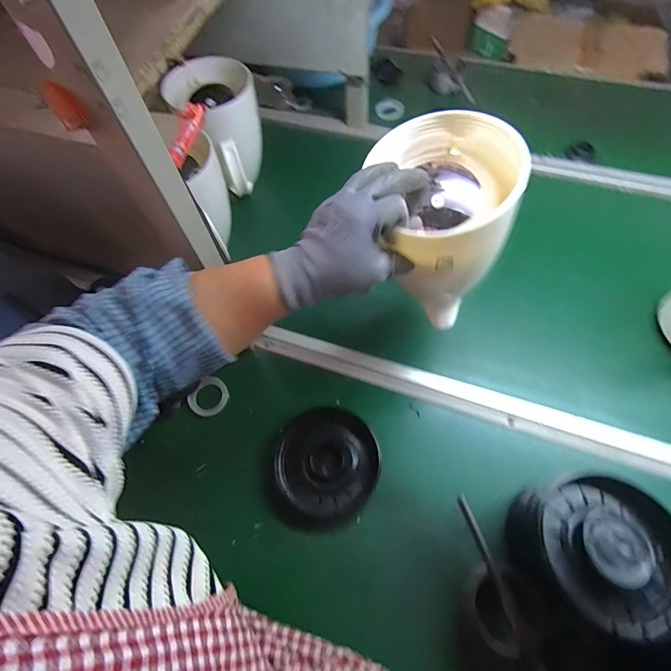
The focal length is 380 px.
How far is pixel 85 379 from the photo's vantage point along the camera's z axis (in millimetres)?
265

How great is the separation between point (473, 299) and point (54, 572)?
60.7 centimetres

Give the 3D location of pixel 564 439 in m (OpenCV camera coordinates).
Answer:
(0.314, 0.143, 0.514)

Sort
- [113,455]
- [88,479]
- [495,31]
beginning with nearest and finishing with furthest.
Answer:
[88,479] < [113,455] < [495,31]

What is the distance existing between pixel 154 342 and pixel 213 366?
0.196 feet

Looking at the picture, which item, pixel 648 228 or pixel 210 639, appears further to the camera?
pixel 648 228

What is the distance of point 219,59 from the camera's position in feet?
1.974

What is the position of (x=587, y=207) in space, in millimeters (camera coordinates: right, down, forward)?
(393, -199, 587)

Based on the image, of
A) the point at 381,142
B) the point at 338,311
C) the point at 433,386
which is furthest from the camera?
the point at 338,311

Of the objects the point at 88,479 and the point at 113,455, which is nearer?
the point at 88,479

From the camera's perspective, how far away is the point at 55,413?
228mm

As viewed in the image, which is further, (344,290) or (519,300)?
(519,300)

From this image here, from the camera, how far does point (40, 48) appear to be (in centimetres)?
23.2

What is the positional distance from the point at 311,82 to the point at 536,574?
0.972 meters

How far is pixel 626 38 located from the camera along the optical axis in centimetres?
107.3

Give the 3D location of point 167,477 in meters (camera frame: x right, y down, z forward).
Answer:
(-0.240, 0.203, 0.538)

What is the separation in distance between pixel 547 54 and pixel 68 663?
5.218ft

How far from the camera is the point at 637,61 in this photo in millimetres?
1076

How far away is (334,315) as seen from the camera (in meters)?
0.626

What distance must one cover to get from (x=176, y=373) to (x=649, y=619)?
1.603 feet

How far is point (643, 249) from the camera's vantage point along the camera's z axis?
56.6cm

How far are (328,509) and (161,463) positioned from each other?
0.250m

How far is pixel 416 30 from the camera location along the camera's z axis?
6.651 ft
